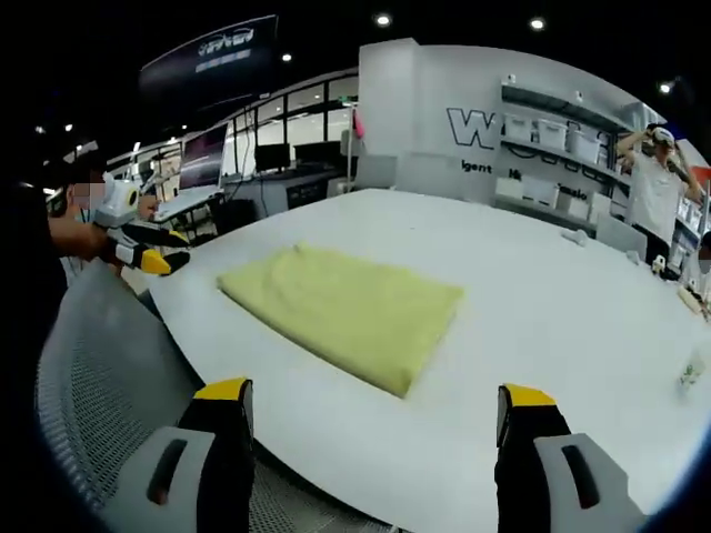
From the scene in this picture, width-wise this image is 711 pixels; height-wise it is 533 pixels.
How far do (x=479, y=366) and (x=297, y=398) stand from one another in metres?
0.193

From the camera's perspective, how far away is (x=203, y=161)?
2.001 ft

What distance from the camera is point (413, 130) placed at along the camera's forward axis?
2.255 meters

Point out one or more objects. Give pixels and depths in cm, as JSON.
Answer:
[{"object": "garment", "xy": [346, 311], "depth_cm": 31.2}]

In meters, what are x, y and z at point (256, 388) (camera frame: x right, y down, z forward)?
(-0.114, 0.113, 0.200)

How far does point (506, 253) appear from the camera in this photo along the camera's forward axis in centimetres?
50.3

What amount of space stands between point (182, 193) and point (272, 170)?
244.0 cm

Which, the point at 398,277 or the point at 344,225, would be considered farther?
the point at 344,225

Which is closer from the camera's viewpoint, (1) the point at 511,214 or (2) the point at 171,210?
(2) the point at 171,210

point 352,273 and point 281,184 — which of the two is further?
point 281,184

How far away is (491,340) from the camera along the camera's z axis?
10.26 inches

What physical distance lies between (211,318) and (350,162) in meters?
2.693

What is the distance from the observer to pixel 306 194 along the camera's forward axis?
2.348 meters

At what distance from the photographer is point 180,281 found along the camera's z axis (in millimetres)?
379

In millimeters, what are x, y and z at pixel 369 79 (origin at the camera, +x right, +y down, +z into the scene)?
(13, -2419, 2105)

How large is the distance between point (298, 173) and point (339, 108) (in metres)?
1.805

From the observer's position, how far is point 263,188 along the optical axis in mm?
2201

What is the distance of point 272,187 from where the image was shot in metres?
2.152
